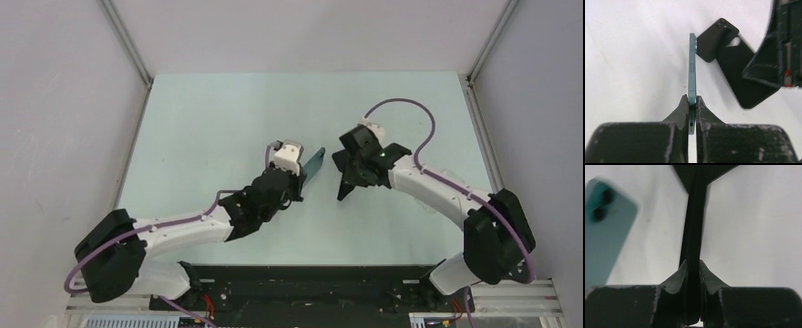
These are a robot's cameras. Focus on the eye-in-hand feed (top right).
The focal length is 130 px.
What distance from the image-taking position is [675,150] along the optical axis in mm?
44

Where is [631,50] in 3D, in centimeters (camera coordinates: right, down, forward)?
(-14.7, -7.2, 31.0)

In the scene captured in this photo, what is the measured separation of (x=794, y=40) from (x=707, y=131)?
0.472ft

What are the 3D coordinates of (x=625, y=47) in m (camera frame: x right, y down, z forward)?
(-0.160, -0.078, 0.310)

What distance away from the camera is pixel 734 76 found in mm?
245

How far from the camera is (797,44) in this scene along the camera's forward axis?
0.417ft

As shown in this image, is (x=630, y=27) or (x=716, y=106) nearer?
(x=716, y=106)

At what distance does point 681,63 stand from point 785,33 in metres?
0.218

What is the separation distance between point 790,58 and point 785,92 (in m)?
0.237

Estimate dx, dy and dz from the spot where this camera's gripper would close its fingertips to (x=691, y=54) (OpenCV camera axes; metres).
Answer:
(-0.001, -0.047, 0.000)

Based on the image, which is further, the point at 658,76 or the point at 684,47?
the point at 684,47

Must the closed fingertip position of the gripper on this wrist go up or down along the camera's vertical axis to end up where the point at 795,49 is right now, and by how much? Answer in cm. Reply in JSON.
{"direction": "up", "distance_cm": 4.9}

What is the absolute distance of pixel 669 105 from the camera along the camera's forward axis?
0.275 m

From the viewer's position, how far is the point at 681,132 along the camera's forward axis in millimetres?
43

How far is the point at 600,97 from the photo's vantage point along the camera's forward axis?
0.260 m

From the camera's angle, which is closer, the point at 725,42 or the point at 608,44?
the point at 608,44

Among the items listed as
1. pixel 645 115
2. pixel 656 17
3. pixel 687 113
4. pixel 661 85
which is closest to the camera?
pixel 687 113

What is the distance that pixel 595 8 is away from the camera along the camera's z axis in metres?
0.336

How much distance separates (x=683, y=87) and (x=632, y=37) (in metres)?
0.178

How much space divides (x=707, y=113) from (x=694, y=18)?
1.132 ft

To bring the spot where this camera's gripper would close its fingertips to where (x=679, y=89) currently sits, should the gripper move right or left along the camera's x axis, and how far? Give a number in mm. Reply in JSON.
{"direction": "left", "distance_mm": 31}

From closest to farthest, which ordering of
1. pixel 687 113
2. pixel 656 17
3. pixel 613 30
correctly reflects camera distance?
pixel 687 113, pixel 613 30, pixel 656 17

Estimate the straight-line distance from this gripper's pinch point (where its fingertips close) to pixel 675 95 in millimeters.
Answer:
141

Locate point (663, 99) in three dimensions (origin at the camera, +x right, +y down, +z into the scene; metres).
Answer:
(-0.065, 0.038, 0.277)

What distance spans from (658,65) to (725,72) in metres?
0.151

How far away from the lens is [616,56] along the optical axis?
0.976 ft

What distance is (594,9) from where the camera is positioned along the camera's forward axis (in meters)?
0.335
